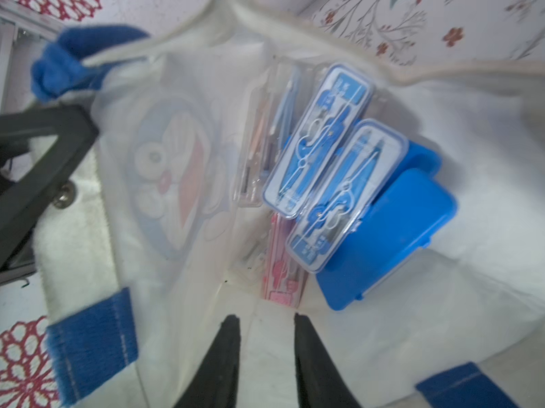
Question: farther from camera: the surface at x=350, y=291 or the surface at x=104, y=226?
1: the surface at x=104, y=226
2: the surface at x=350, y=291
Answer: 2: the surface at x=350, y=291

Question: Please tell me the depth of the surface at x=386, y=151 as seen from the camera.
1: 99 millimeters
2: 417 millimeters
3: 858 millimeters
4: 203 millimeters
Answer: 4: 203 millimeters

Question: Using depth, how far is the surface at x=104, y=226 from the surface at x=114, y=374?
1: 610 millimeters
2: 310 millimeters
3: 158 millimeters
4: 80 millimeters
Answer: 4: 80 millimeters

Question: How far away from the viewer does the surface at x=114, y=374 sit?
1: 192 millimeters
2: 129 millimeters
Answer: 2: 129 millimeters

Question: What's the z-distance of the surface at x=35, y=89 from the camera?
1: 229 millimeters
2: 152 millimeters
3: 68 millimeters
4: 102 millimeters
Answer: 4: 102 millimeters

